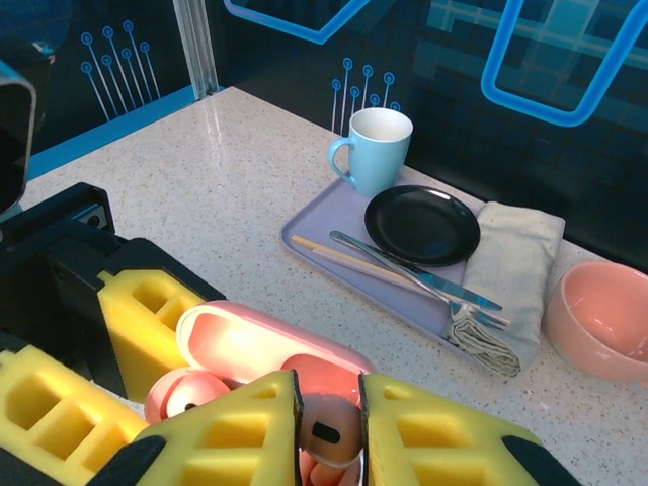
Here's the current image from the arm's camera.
Does the pink bowl at (602, 319) come before or after the image centre in a left-to-right scan? -> after
Would someone who claims the pink bowl at (602, 319) lies right of the image centre be mistaken? -> no
